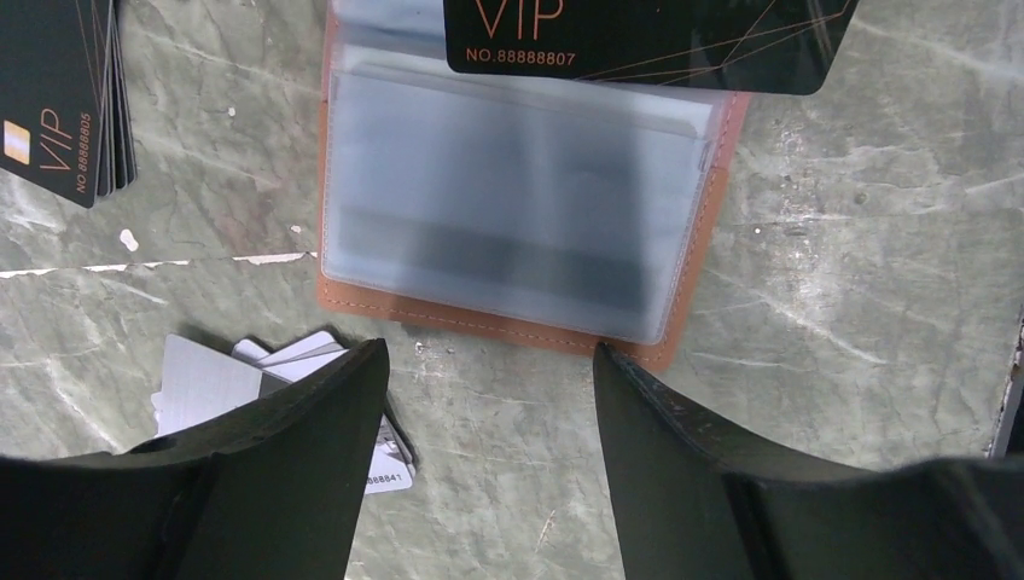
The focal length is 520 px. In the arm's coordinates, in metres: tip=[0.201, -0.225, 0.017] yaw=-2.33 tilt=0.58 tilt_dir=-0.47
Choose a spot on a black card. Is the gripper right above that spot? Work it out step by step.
Black card: at (734, 45)
Spot straight below the gripper: (495, 342)
Offset right in the image ≈ 0.056 m
Offset up in the image ≈ 0.079 m
Image right, in the arm's axes = (cos(yaw), sin(yaw)) = (cos(-2.33), sin(-2.33)) = (-0.688, -0.725)
Image up, in the arm's axes = (-sin(yaw), cos(yaw)) = (0.725, -0.688)
Move = offset right × image right + offset up × image up = 0.056 × (-0.688, -0.725) + 0.079 × (0.725, -0.688) = (0.019, -0.095) m
Goal = tip + move = (0.201, -0.225) + (0.019, -0.095) = (0.220, -0.320) m
Length of the move = √(0.019² + (-0.095)²) = 0.097 m
Lined up (within 0.02 m)? 0.097 ≥ 0.02, so no
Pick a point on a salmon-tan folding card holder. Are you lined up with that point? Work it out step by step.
Salmon-tan folding card holder: at (524, 192)
Spot straight below the gripper: (495, 342)
Offset right in the image ≈ 0.010 m
Offset up in the image ≈ 0.046 m
Image right, in the arm's axes = (cos(yaw), sin(yaw)) = (cos(-2.33), sin(-2.33)) = (-0.688, -0.725)
Image up, in the arm's axes = (-sin(yaw), cos(yaw)) = (0.725, -0.688)
Move = offset right × image right + offset up × image up = 0.010 × (-0.688, -0.725) + 0.046 × (0.725, -0.688) = (0.026, -0.039) m
Goal = tip + move = (0.201, -0.225) + (0.026, -0.039) = (0.227, -0.264) m
Length of the move = √(0.026² + (-0.039)²) = 0.047 m
Lined up (within 0.02 m)? 0.047 ≥ 0.02, so no
